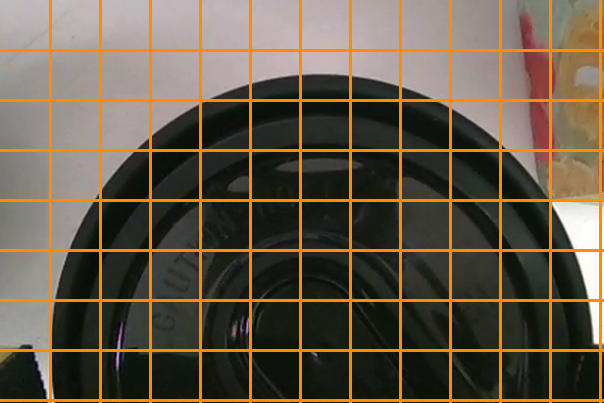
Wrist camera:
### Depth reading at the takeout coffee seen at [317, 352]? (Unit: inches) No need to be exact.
4 inches

